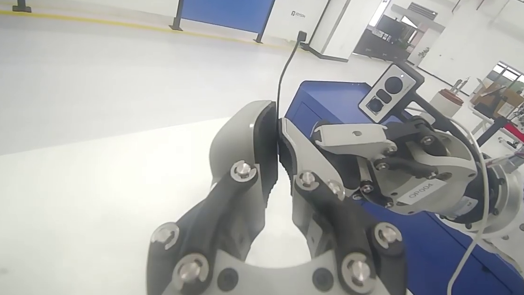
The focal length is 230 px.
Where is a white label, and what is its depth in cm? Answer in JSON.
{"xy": [430, 186], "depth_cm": 16.3}
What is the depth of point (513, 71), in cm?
482.5
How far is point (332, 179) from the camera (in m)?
0.093
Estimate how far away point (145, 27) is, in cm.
257.0
